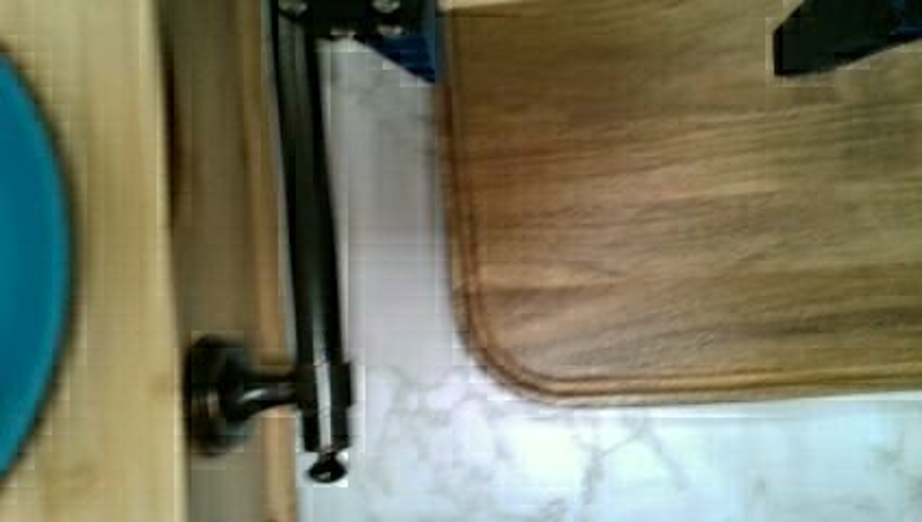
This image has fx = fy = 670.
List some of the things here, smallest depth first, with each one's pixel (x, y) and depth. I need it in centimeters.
blue plate: [33, 222], 23.3 cm
black metal rail: [225, 390], 26.7 cm
wooden cutting board: [642, 212], 35.2 cm

